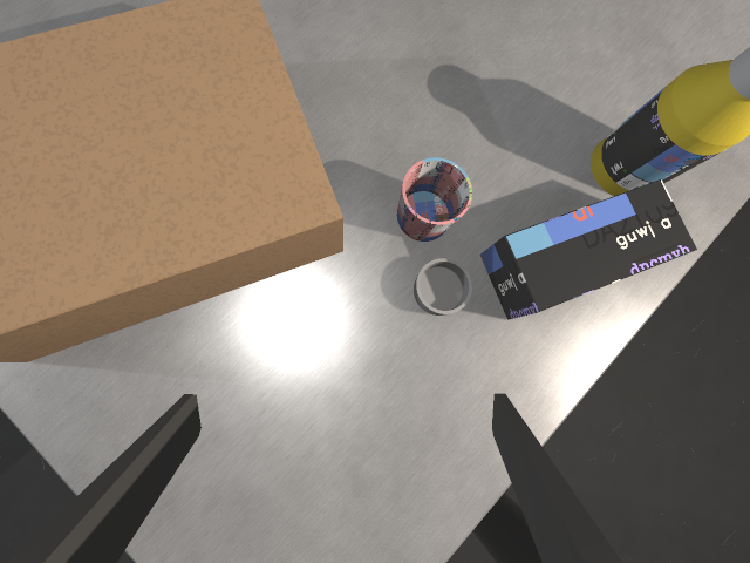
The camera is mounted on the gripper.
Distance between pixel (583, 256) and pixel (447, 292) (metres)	0.09 m
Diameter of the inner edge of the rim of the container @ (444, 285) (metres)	0.04 m
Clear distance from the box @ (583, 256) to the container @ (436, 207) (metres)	0.03 m
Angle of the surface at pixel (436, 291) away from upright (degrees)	90 deg
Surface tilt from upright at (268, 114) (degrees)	90 deg
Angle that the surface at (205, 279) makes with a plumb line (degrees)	0 deg
